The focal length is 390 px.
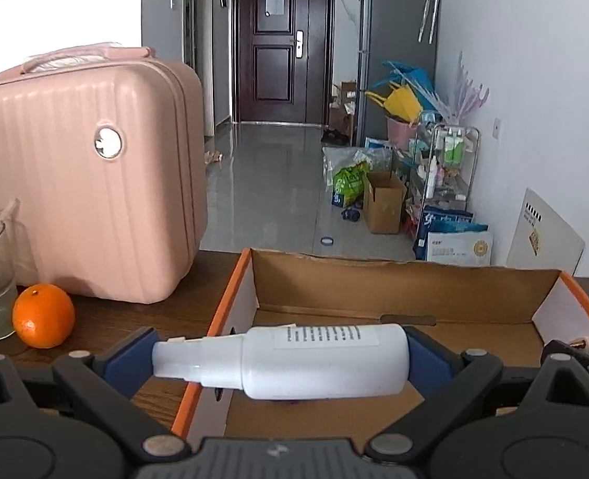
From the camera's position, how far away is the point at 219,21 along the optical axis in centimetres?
362.0

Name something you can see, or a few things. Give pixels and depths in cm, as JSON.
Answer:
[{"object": "pink hard case", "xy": [73, 180], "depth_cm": 29.7}, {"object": "white spray bottle", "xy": [324, 361], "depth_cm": 12.0}, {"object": "open cardboard box", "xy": [386, 280], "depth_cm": 35.6}]

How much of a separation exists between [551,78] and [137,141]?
53.08 inches

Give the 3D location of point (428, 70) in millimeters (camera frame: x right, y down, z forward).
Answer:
(976, -1213, 2526)

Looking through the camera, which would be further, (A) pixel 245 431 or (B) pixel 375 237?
(B) pixel 375 237

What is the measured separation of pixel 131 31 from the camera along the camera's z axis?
6.904 ft

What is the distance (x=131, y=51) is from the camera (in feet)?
1.061

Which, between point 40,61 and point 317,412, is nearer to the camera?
point 317,412

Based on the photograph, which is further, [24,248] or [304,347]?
[24,248]

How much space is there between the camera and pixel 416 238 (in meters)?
1.937

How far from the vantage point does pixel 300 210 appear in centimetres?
248.2

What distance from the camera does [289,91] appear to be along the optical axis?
433.0cm

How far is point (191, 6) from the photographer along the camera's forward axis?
302.5 centimetres

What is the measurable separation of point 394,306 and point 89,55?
15.59 inches

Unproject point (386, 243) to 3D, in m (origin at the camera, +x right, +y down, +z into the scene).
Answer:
(0.501, 0.020, 2.096)

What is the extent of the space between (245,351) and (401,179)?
7.472 feet

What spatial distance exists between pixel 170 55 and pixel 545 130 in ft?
8.558

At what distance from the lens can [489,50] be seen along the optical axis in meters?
1.550
